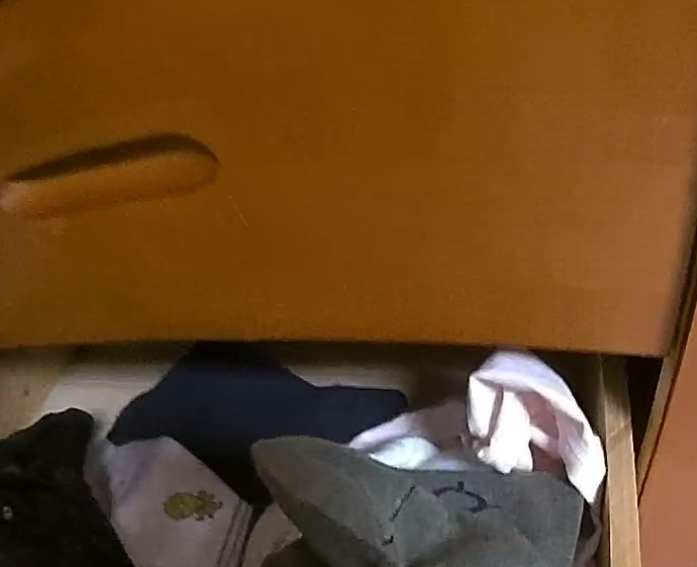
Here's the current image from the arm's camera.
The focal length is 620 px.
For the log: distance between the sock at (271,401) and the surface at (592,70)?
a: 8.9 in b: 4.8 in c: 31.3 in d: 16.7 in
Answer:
a
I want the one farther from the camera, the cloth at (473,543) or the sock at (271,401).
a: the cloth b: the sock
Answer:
b
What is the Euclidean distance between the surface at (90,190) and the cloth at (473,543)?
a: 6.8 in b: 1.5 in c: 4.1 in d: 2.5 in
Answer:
a
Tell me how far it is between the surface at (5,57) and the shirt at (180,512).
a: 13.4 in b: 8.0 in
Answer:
b
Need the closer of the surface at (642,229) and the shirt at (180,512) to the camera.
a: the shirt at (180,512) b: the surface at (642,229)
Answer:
b
